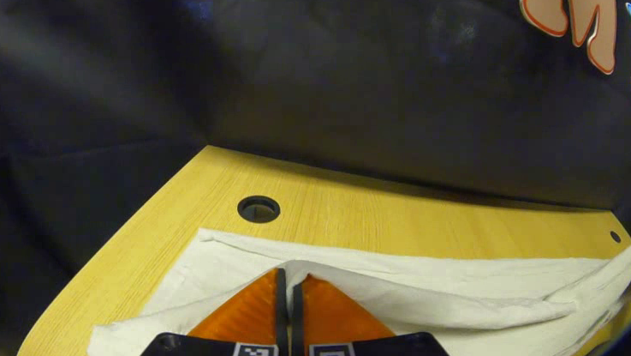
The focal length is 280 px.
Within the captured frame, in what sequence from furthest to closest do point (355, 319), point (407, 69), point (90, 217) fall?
point (90, 217), point (407, 69), point (355, 319)

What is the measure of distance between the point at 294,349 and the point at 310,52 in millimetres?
268

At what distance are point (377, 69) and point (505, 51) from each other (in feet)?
0.475

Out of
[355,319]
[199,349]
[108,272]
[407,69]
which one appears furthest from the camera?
[407,69]

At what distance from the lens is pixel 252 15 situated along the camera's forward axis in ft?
0.725

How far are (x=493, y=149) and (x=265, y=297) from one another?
323 mm

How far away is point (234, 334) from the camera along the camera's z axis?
80 mm

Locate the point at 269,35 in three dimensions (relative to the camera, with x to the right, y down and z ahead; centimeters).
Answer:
(-4.5, -16.0, 23.6)

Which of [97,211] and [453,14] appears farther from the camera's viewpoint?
[97,211]

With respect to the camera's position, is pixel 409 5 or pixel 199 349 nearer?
pixel 199 349

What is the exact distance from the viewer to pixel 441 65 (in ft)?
0.762

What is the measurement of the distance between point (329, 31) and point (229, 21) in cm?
10.4

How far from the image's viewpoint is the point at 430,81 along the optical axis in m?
0.247

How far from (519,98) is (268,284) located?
0.318 metres

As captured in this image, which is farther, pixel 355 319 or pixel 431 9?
pixel 431 9

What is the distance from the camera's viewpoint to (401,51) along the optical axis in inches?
9.05

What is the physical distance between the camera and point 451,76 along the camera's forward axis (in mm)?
238

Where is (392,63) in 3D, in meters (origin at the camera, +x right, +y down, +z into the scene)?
(0.079, -0.126, 0.241)

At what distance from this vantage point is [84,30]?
0.189m

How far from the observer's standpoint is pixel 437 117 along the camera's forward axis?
27.7 centimetres

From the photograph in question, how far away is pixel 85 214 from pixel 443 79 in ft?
1.840

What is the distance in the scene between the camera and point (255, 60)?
260 mm

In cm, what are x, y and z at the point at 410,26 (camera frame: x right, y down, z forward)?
(9.3, -15.7, 20.9)
